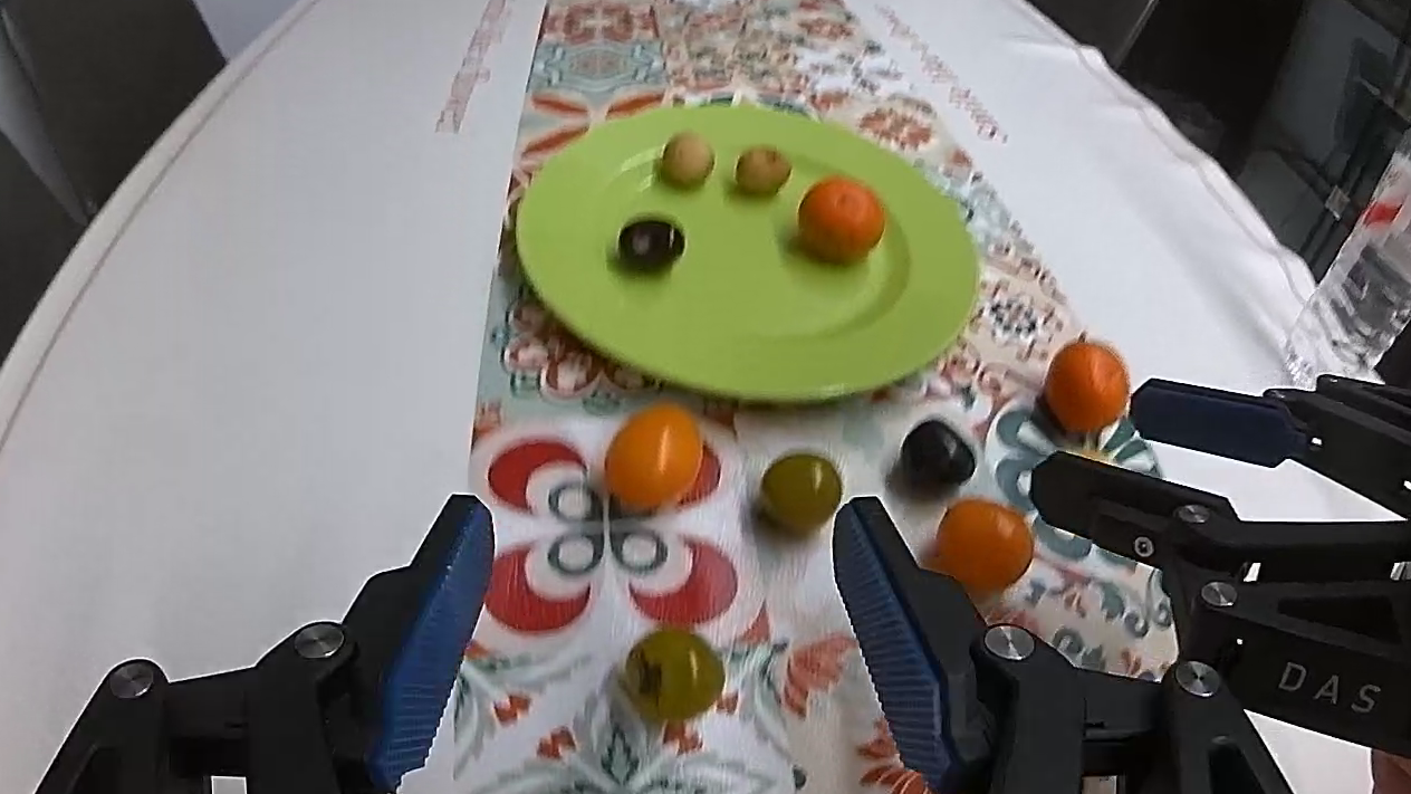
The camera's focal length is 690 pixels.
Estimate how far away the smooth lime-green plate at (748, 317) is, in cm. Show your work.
Real size: about 21.2 cm
Edges: (519, 209), (974, 296)
Apparent size = sqrt((974 - 519)^2 + (296 - 209)^2) = 463 px
Depth = focal length * real size / apparent size = 690 * 21.2 / 463 = 31.6 cm
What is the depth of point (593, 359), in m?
0.278
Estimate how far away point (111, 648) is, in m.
0.169
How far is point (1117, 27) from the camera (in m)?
0.588
